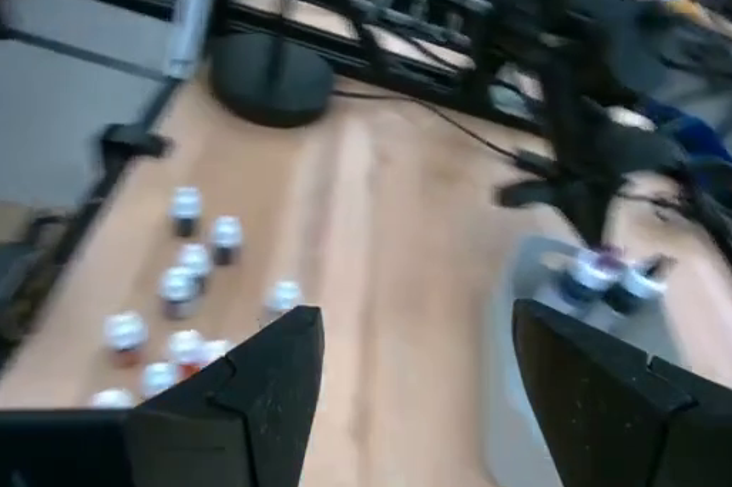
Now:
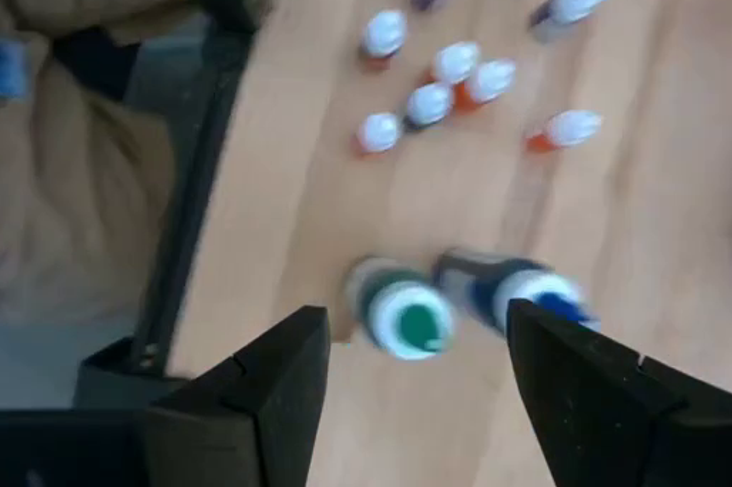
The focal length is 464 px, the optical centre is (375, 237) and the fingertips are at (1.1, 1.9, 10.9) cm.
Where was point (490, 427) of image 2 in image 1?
out of view
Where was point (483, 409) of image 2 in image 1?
out of view
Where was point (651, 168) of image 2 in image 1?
[387, 414]
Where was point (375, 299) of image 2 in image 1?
out of view
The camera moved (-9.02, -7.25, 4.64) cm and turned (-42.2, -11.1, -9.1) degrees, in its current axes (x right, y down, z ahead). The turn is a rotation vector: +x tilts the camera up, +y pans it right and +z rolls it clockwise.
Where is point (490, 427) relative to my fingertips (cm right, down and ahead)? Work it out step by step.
Match in image 1: out of view, so can't triangulate
Depth: about 26.8 cm
Right of the camera = (x - centre x) * depth / focal length = (490 - 375) * 26.8 / 464 = 6.6 cm
Down from the camera = (y - centre y) * depth / focal length = (427 - 237) * 26.8 / 464 = 11.0 cm
Offset = (right, down, depth) - fingertips = (6.6, 11.0, 26.8) - (1.1, 1.9, 10.9) = (5.5, 9.1, 15.9) cm
Would the fingertips close on that exact spot? no
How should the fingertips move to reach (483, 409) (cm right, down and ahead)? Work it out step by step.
Match in image 1: out of view, so can't triangulate
Depth: about 26.6 cm
Right of the camera = (x - centre x) * depth / focal length = (483 - 375) * 26.6 / 464 = 6.2 cm
Down from the camera = (y - centre y) * depth / focal length = (409 - 237) * 26.6 / 464 = 9.9 cm
Offset = (right, down, depth) - fingertips = (6.2, 9.9, 26.6) - (1.1, 1.9, 10.9) = (5.1, 8.0, 15.7) cm
Would the fingertips close on that exact spot? no
